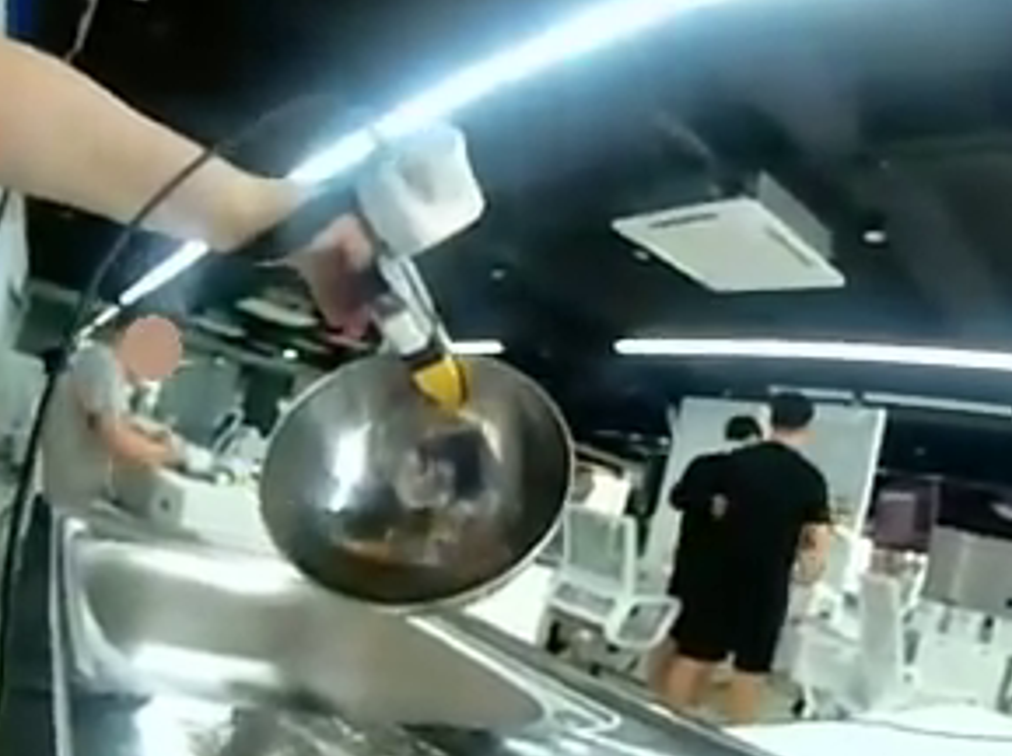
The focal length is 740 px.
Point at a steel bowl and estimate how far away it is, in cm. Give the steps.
Location: (404, 502)
Endpoints: (260, 477), (568, 487)
Size in pixels = √((568 - 260)² + (487 - 477)²) = 308 px
True size ≈ 20.8 cm
Depth = focal length × true size / size in pixels = 740 × 20.8 / 308 = 50.0 cm
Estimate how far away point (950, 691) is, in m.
4.642
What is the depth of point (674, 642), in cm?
327.6
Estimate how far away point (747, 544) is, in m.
3.100
